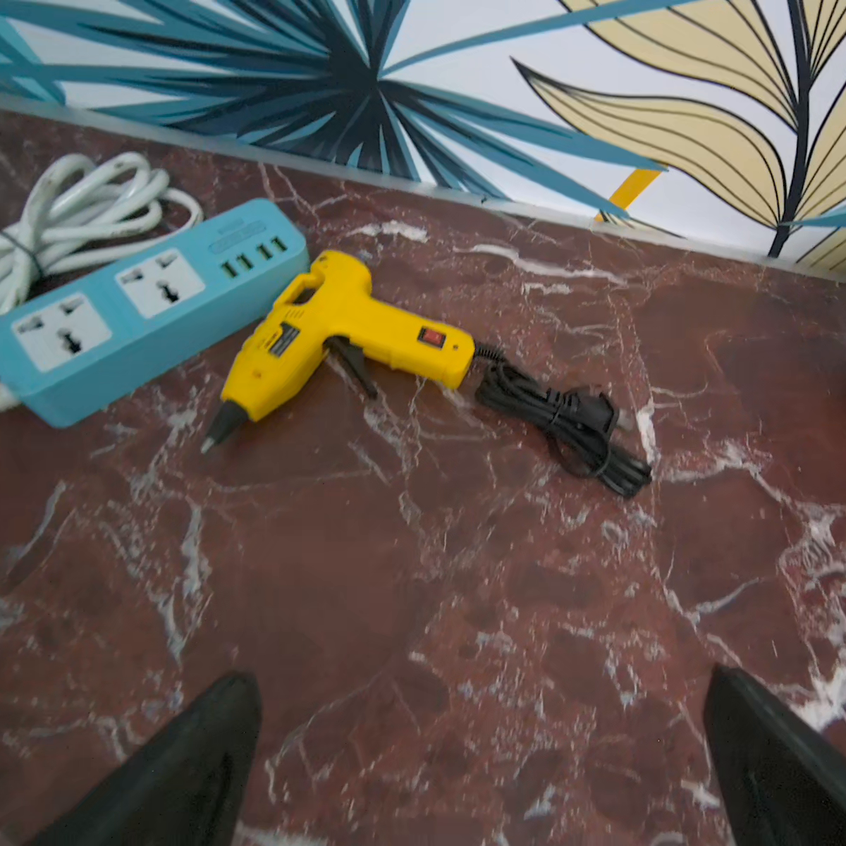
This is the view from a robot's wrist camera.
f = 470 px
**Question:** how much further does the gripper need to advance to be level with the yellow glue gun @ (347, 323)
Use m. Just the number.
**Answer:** 0.20

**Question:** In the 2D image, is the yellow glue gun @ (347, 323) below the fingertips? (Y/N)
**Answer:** N.

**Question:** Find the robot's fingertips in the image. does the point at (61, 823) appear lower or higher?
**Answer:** Lower.

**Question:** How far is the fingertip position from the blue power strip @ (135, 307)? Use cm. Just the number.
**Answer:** 26

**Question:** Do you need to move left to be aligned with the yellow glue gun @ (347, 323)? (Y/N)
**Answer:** Y.

